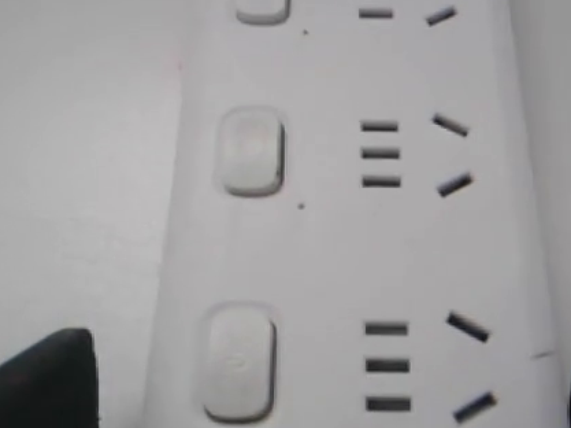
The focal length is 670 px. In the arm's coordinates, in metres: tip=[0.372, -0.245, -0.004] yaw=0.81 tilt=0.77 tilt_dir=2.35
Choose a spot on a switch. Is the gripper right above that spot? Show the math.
Switch: pixel (241, 353)
Where the gripper would land: (343, 403)
Error right in the picture ~ -0.018 m
Error up in the picture ~ 0.007 m
Picture right, in the arm's axes = (cos(yaw), sin(yaw)) = (cos(0.81), sin(0.81)) = (0.689, 0.724)
Picture up, in the arm's axes = (-sin(yaw), cos(yaw)) = (-0.724, 0.689)
Move = error right * picture right + error up * picture up = -0.018 * (0.689, 0.724) + 0.007 * (-0.724, 0.689) = (-0.017, -0.008) m
New position = tip + move = (0.372, -0.245) + (-0.017, -0.008) = (0.355, -0.253) m
Distance to move = sqrt((-0.017)**2 + (-0.008)**2) = 0.019 m
Lined up (within 0.02 m)? 0.019 < 0.02, so yes
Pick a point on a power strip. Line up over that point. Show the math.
Power strip: pixel (356, 403)
Where the gripper would land: (343, 403)
Error right in the picture ~ 0.001 m
Error up in the picture ~ -0.001 m
Picture right, in the arm's axes = (cos(yaw), sin(yaw)) = (cos(0.81), sin(0.81)) = (0.689, 0.724)
Picture up, in the arm's axes = (-sin(yaw), cos(yaw)) = (-0.724, 0.689)
Move = error right * picture right + error up * picture up = 0.001 * (0.689, 0.724) + (-0.001) * (-0.724, 0.689) = (0.001, 0.000) m
New position = tip + move = (0.372, -0.245) + (0.001, 0.000) = (0.373, -0.245) m
Distance to move = sqrt(0.001**2 + 0.000**2) = 0.001 m
Lined up before moving (within 0.02 m)? 0.001 < 0.02, so yes
